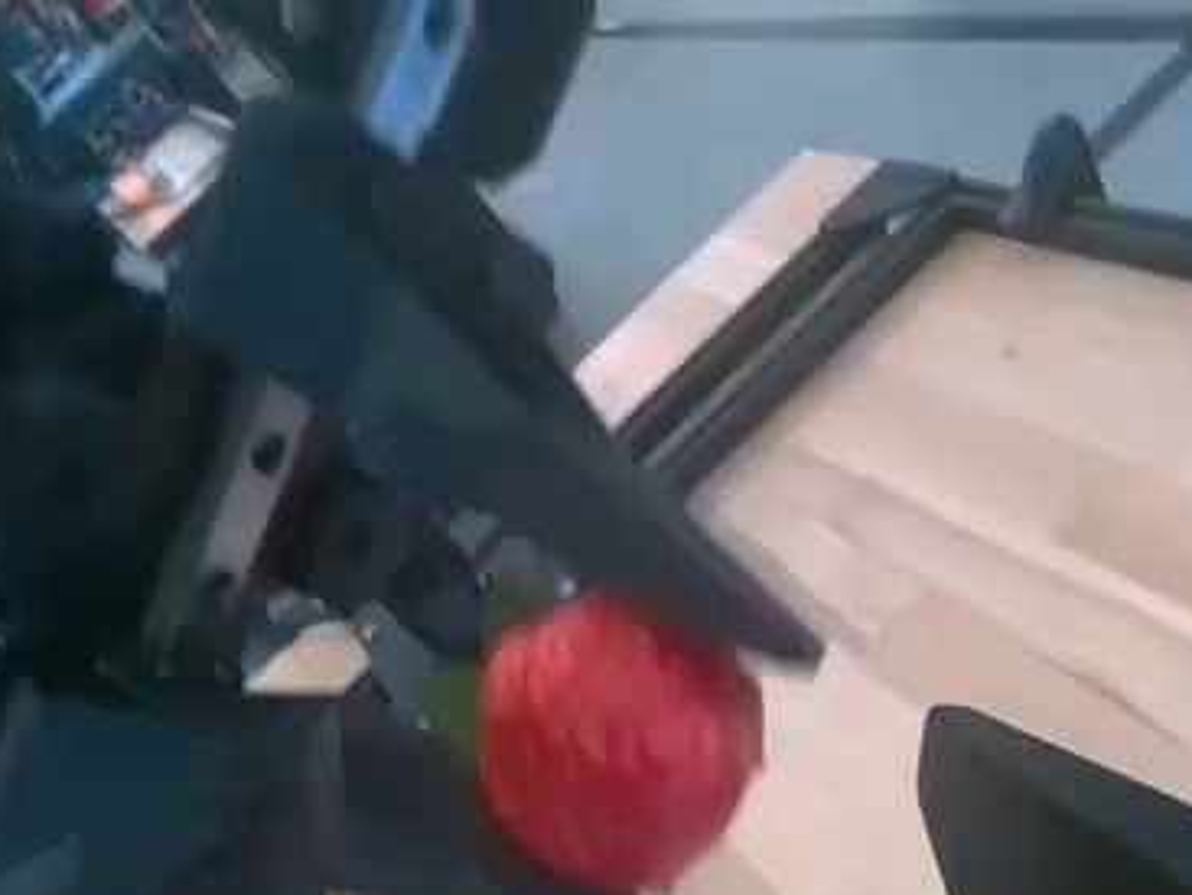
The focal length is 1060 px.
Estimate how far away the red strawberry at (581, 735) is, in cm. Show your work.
Real size ≈ 2.9 cm
Endpoints: (483, 688), (735, 810)
Apparent size = √((735 − 483)² + (810 − 688)²) = 280 px
Depth = focal length × real size / apparent size = 1060 × 2.9 / 280 = 11.0 cm
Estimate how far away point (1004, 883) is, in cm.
9.0
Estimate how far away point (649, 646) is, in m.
0.106
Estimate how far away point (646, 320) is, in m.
0.755
